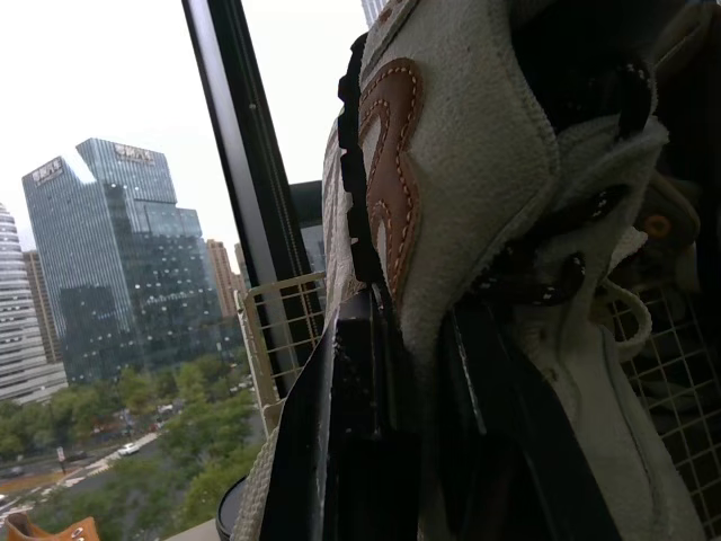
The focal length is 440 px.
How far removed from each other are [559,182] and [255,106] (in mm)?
823

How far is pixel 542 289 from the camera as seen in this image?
82mm

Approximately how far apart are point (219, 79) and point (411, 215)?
85.5 centimetres

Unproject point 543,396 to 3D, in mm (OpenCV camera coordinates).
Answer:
(26, 18, 64)

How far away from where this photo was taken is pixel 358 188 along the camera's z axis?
9.7 cm

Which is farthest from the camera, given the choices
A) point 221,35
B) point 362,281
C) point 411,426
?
point 221,35

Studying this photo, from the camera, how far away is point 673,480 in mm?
95

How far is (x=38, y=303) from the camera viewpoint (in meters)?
0.813

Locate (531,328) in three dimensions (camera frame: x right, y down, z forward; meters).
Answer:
(0.030, 0.011, 0.081)

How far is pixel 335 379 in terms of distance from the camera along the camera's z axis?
0.064 m

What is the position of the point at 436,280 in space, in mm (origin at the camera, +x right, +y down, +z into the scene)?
(11, 2, 71)

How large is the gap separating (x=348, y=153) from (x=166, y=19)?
932 mm

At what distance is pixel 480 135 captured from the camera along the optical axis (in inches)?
2.82

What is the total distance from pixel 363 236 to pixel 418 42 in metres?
0.040

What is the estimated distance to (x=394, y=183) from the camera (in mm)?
85

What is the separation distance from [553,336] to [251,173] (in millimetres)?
783

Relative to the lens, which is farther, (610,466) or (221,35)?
(221,35)

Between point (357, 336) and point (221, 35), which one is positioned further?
point (221, 35)

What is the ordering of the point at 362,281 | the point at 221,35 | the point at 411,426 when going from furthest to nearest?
1. the point at 221,35
2. the point at 362,281
3. the point at 411,426

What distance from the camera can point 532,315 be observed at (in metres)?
0.081

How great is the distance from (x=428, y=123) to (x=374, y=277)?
1.19 inches

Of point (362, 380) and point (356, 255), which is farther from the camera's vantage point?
point (356, 255)

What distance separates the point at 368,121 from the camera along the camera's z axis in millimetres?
100
